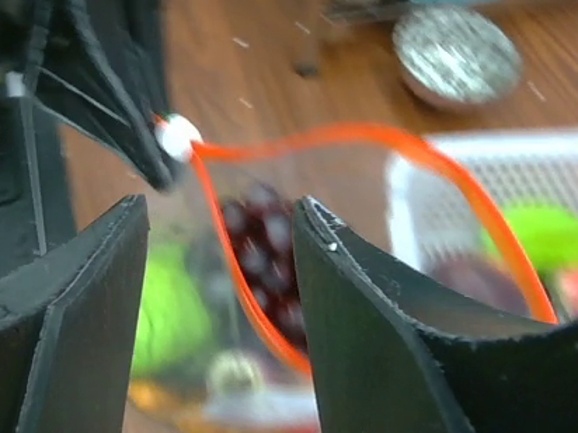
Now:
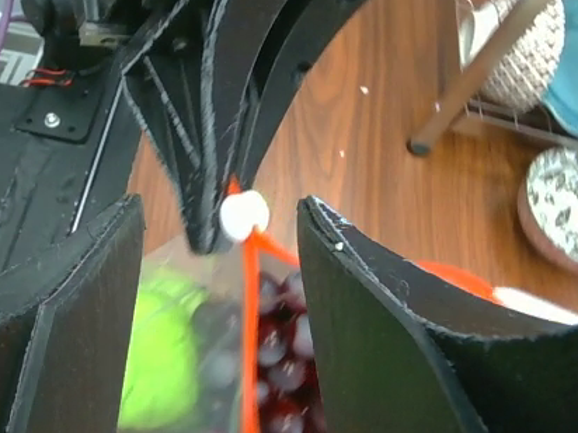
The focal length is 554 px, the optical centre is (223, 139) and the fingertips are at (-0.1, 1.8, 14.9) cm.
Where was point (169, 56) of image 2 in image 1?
[60, 60]
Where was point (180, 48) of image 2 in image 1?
[66, 46]
